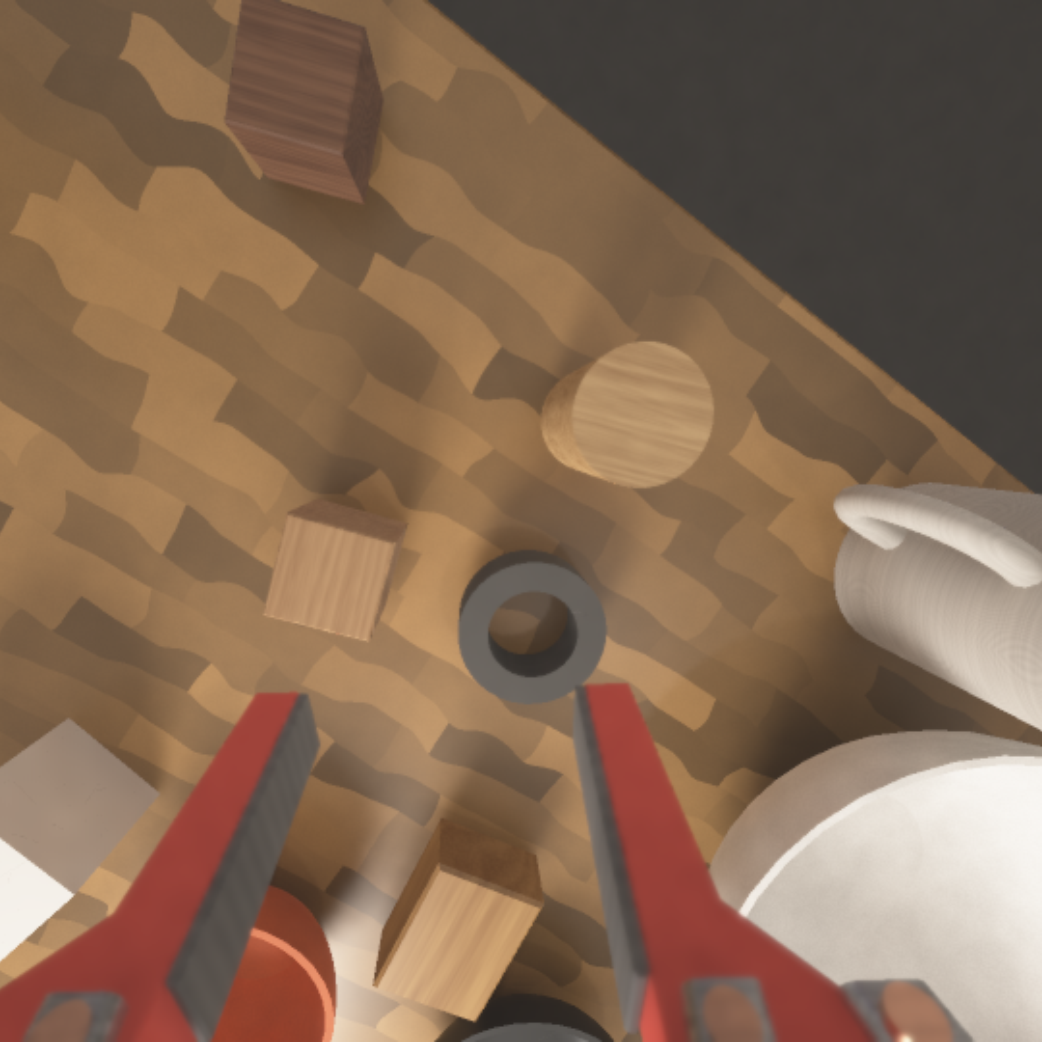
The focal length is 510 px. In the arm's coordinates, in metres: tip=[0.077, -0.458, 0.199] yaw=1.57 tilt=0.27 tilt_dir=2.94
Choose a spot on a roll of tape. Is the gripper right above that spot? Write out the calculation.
Roll of tape: at (541, 666)
Spot straight below the gripper: (456, 555)
Offset right in the picture: about 0.030 m
Offset up in the picture: about -0.041 m
Picture right, in the arm's axes = (cos(yaw), sin(yaw)) = (cos(1.57), sin(1.57)) = (0.001, 1.000)
Picture up, in the arm's axes = (-sin(yaw), cos(yaw)) = (-1.000, 0.001)
Move = offset right * picture right + offset up * picture up = 0.030 * (0.001, 1.000) + (-0.041) * (-1.000, 0.001) = (0.041, 0.030) m
New position = tip + move = (0.077, -0.458) + (0.041, 0.030) = (0.118, -0.428) m
Length of the move = sqrt(0.041^2 + 0.030^2) = 0.051 m
Lined up (within 0.02 m)? 0.051 >= 0.02, so no
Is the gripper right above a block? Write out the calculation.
Block: at (334, 568)
Spot straight below the gripper: (456, 555)
Offset right in the picture: about -0.037 m
Offset up in the picture: about 0.006 m (as if seen from straight overhead; perspective puts the point's pixel below the landing spot)
Picture right, in the arm's axes = (cos(yaw), sin(yaw)) = (cos(1.57), sin(1.57)) = (0.001, 1.000)
Picture up, in the arm's axes = (-sin(yaw), cos(yaw)) = (-1.000, 0.001)
Move = offset right * picture right + offset up * picture up = -0.037 * (0.001, 1.000) + 0.006 * (-1.000, 0.001) = (-0.006, -0.037) m
New position = tip + move = (0.077, -0.458) + (-0.006, -0.037) = (0.071, -0.495) m
Length of the move = sqrt((-0.006)^2 + (-0.037)^2) = 0.037 m
Lined up (within 0.02 m)? 0.037 >= 0.02, so no
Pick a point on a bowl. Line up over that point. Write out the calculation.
Bowl: at (975, 884)
Spot straight below the gripper: (456, 555)
Offset right in the picture: about 0.216 m
Offset up in the picture: about -0.152 m
Picture right, in the arm's axes = (cos(yaw), sin(yaw)) = (cos(1.57), sin(1.57)) = (0.001, 1.000)
Picture up, in the arm's axes = (-sin(yaw), cos(yaw)) = (-1.000, 0.001)
Move = offset right * picture right + offset up * picture up = 0.216 * (0.001, 1.000) + (-0.152) * (-1.000, 0.001) = (0.152, 0.216) m
New position = tip + move = (0.077, -0.458) + (0.152, 0.216) = (0.229, -0.242) m
Length of the move = sqrt(0.152^2 + 0.216^2) = 0.264 m
Already lined up (within 0.02 m)? 0.264 >= 0.02, so no
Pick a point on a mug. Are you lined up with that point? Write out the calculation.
Mug: at (1033, 608)
Spot straight below the gripper: (456, 555)
Offset right in the picture: about 0.150 m
Offset up in the picture: about -0.004 m
Picture right, in the arm's axes = (cos(yaw), sin(yaw)) = (cos(1.57), sin(1.57)) = (0.001, 1.000)
Picture up, in the arm's axes = (-sin(yaw), cos(yaw)) = (-1.000, 0.001)
Move = offset right * picture right + offset up * picture up = 0.150 * (0.001, 1.000) + (-0.004) * (-1.000, 0.001) = (0.004, 0.150) m
New position = tip + move = (0.077, -0.458) + (0.004, 0.150) = (0.081, -0.308) m
Length of the move = sqrt(0.004^2 + 0.150^2) = 0.150 m
Lined up (within 0.02 m)? 0.150 >= 0.02, so no
